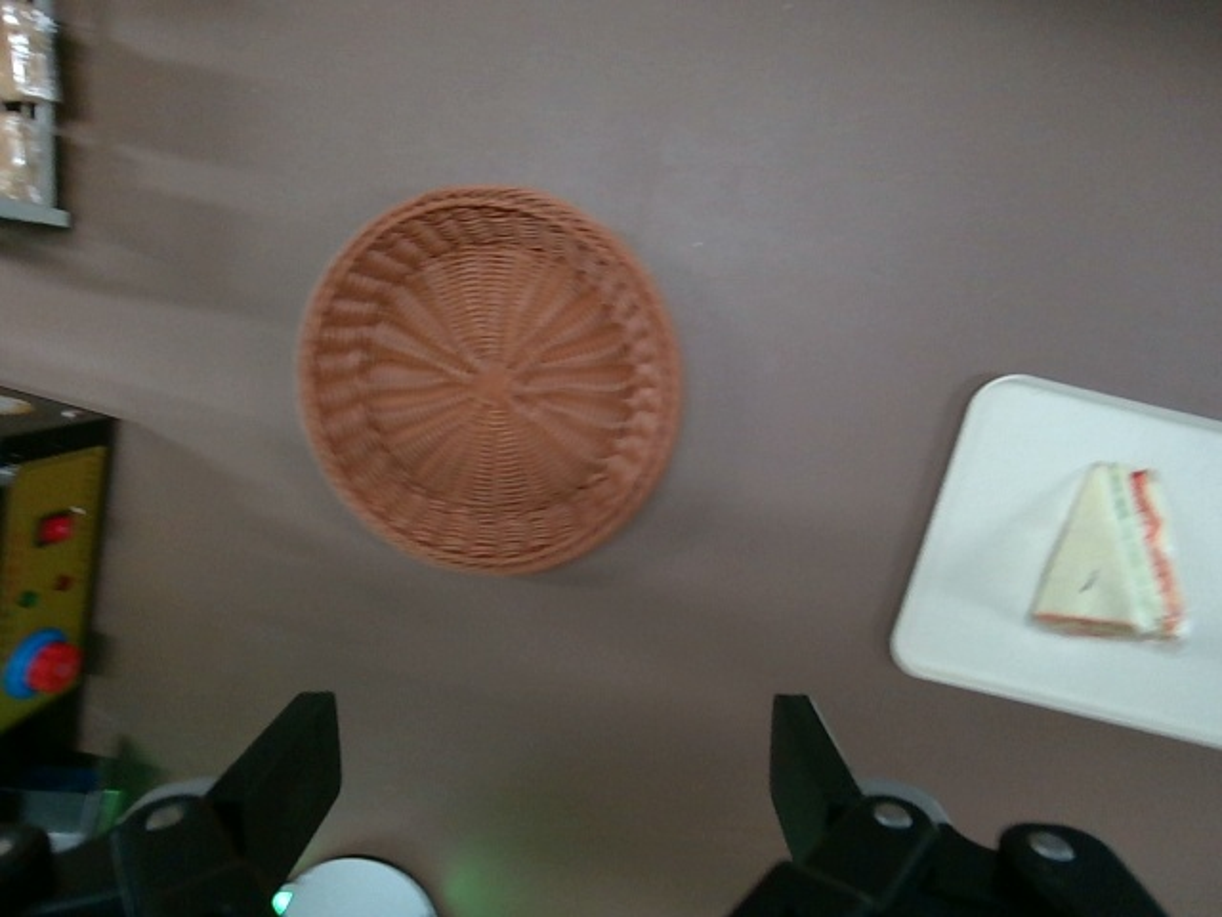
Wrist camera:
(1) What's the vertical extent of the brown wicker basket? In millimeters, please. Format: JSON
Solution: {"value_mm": 58}
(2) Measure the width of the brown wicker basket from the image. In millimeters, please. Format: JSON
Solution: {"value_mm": 289}
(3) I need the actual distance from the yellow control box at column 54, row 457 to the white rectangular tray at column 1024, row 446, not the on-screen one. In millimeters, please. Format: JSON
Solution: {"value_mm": 769}
